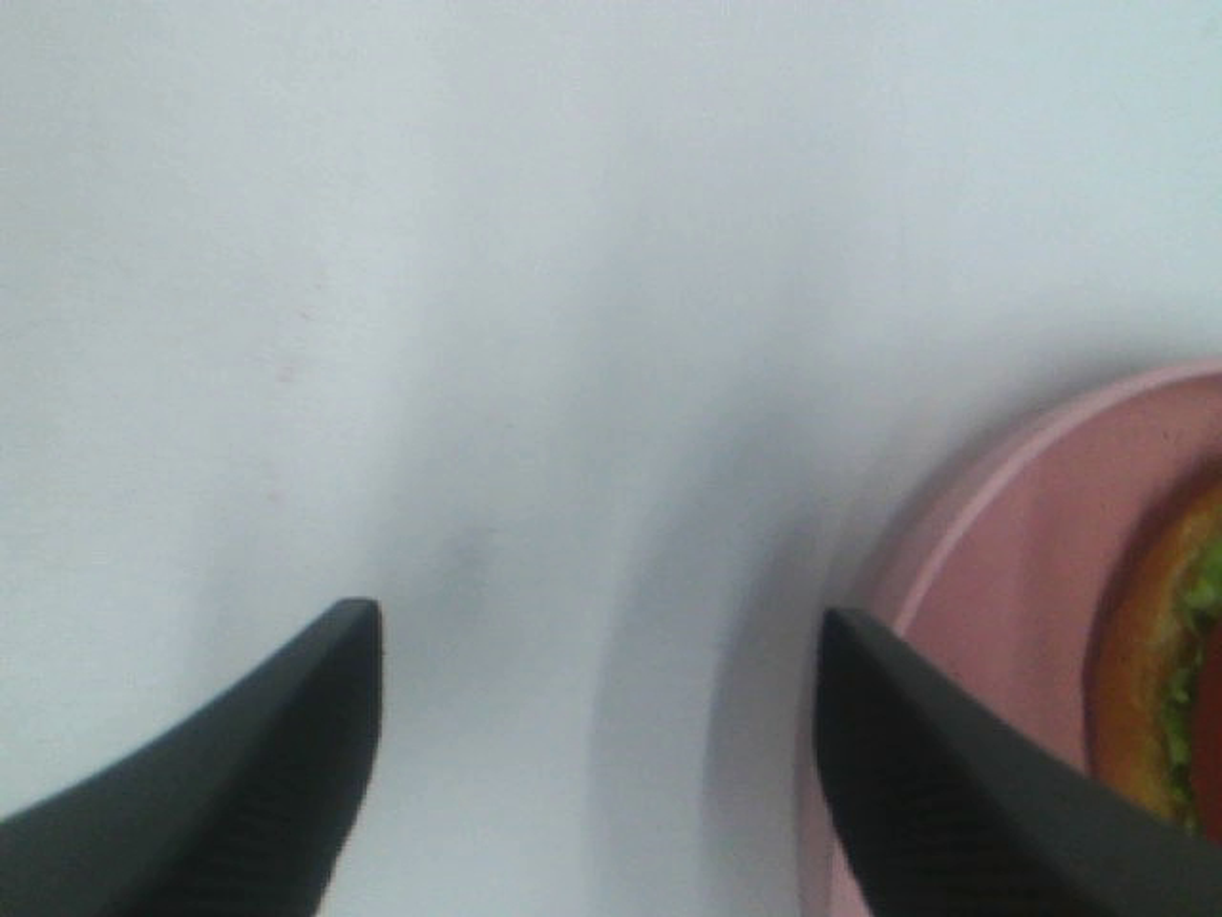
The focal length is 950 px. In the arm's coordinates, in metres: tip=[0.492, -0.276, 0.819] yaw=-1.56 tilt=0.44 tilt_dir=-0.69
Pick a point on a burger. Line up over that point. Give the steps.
Burger: at (1175, 669)
Where the gripper would land: (511, 582)
Offset right in the picture ~ 0.123 m
Offset up in the picture ~ -0.016 m
Picture right, in the arm's axes = (cos(yaw), sin(yaw)) = (cos(-1.56), sin(-1.56)) = (0.011, -1.000)
Picture up, in the arm's axes = (-sin(yaw), cos(yaw)) = (1.000, 0.011)
Move = offset right * picture right + offset up * picture up = 0.123 * (0.011, -1.000) + (-0.016) * (1.000, 0.011) = (-0.015, -0.123) m
New position = tip + move = (0.492, -0.276) + (-0.015, -0.123) = (0.477, -0.399) m
Length of the move = sqrt((-0.015)**2 + (-0.123)**2) = 0.124 m
Lined up before moving (within 0.02 m)? 0.124 >= 0.02, so no
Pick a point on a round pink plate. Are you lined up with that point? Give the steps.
Round pink plate: at (995, 612)
Where the gripper would land: (511, 582)
Offset right in the picture ~ 0.094 m
Offset up in the picture ~ -0.007 m
Picture right, in the arm's axes = (cos(yaw), sin(yaw)) = (cos(-1.56), sin(-1.56)) = (0.011, -1.000)
Picture up, in the arm's axes = (-sin(yaw), cos(yaw)) = (1.000, 0.011)
Move = offset right * picture right + offset up * picture up = 0.094 * (0.011, -1.000) + (-0.007) * (1.000, 0.011) = (-0.006, -0.094) m
New position = tip + move = (0.492, -0.276) + (-0.006, -0.094) = (0.486, -0.370) m
Length of the move = sqrt((-0.006)**2 + (-0.094)**2) = 0.094 m
Lined up (within 0.02 m)? 0.094 >= 0.02, so no
